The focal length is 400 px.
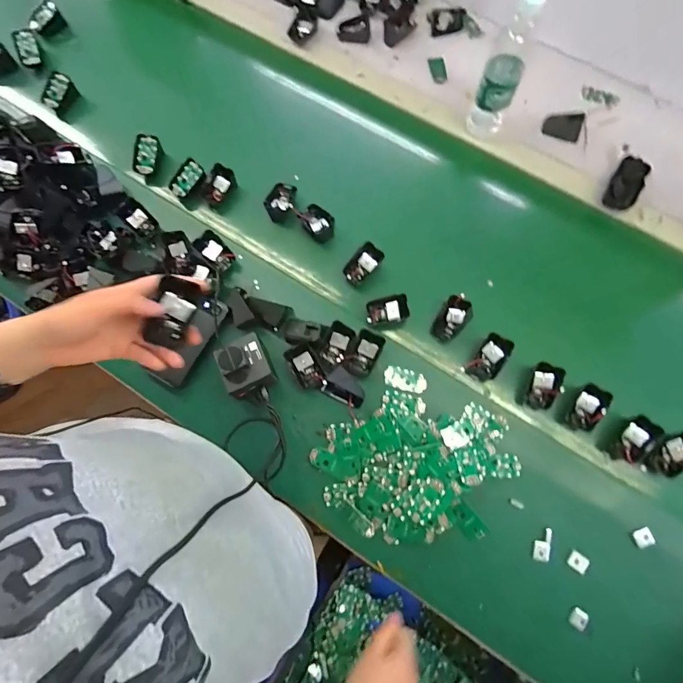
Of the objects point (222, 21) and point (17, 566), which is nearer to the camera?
point (17, 566)

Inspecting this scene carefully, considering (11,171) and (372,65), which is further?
(372,65)

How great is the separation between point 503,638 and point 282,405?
1.456 feet

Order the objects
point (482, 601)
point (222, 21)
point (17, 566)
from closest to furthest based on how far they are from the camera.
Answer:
point (17, 566) < point (482, 601) < point (222, 21)

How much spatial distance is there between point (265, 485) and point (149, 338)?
25.9 cm

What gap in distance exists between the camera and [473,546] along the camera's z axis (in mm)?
574

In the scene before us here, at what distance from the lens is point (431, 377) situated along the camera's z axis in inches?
24.88

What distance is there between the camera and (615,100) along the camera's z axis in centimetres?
78.0

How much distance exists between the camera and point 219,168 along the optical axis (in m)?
0.728

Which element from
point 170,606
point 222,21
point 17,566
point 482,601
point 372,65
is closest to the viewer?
point 17,566

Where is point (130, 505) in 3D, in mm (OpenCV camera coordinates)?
(-158, 123, 301)

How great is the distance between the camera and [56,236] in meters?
0.679

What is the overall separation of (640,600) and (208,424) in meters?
0.670

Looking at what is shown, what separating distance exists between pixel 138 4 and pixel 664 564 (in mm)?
1445

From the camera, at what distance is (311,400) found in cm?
63.5

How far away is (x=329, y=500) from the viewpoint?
60.0 cm

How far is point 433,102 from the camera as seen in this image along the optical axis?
2.582 feet

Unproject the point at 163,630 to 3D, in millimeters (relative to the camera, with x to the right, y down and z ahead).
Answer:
(-100, 163, 226)

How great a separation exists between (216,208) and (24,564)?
0.643m

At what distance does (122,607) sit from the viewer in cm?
22.1

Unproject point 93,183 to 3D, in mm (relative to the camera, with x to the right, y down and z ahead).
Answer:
(-449, -286, 726)

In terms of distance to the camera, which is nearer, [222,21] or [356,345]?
[356,345]

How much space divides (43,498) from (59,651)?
83 mm
